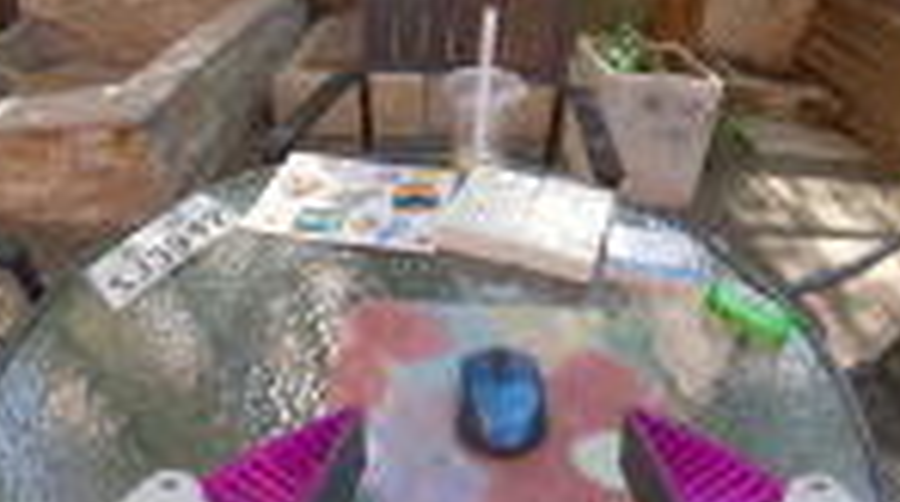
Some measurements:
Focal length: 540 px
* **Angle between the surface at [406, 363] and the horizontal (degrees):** 0
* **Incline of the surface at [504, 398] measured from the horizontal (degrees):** 9
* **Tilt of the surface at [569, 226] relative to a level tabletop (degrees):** 2
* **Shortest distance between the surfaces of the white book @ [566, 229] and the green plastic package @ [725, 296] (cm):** 11
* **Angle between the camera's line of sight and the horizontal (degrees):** 40
